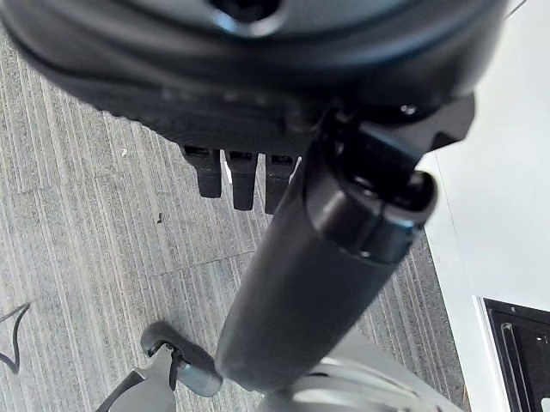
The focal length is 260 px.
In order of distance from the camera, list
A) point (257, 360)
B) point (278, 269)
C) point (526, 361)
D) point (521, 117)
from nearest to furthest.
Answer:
point (278, 269)
point (257, 360)
point (521, 117)
point (526, 361)

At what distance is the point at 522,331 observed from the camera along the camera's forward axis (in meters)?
0.454

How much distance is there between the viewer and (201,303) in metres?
0.557

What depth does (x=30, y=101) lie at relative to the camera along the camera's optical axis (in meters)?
0.556

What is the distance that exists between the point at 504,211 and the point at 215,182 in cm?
48.8

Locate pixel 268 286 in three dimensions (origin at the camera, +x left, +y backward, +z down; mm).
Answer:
(5, -64, 17)

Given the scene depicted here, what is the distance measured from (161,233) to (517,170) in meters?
0.642

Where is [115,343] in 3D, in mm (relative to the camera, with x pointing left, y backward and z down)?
(349, -536, 257)

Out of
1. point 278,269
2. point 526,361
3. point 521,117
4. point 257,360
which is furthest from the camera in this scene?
point 526,361

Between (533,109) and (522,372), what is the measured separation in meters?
0.459

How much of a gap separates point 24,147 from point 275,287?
29.69 inches

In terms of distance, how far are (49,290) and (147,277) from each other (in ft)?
0.630

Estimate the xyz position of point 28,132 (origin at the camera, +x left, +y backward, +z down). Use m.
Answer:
(0.549, -0.552, -0.182)

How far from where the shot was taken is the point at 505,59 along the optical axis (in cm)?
35.7

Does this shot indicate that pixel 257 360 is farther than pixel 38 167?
No

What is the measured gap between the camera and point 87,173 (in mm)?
556

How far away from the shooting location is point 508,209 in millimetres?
422

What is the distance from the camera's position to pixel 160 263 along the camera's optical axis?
1.824 feet

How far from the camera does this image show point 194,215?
570 mm

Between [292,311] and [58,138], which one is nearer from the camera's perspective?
[292,311]

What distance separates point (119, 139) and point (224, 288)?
0.396 metres

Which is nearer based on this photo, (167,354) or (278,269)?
(278,269)

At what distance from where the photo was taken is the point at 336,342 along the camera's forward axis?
0.066 meters
